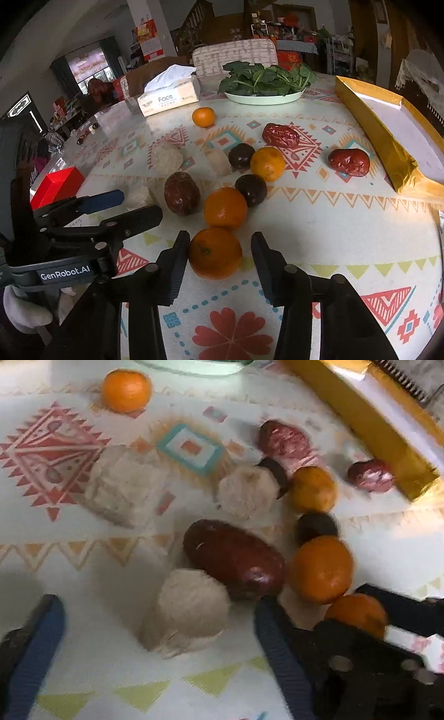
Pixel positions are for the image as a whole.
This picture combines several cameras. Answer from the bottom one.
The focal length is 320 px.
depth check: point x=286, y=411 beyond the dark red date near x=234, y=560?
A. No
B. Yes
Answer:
B
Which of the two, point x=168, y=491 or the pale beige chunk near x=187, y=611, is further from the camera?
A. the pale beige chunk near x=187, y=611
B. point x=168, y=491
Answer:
B
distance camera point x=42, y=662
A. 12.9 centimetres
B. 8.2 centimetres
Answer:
B
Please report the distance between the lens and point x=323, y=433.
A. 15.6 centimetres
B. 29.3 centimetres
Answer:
B
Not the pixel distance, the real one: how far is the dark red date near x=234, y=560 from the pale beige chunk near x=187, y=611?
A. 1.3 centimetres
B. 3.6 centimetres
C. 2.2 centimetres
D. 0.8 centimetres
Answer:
B
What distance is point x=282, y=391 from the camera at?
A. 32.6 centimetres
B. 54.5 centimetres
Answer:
A
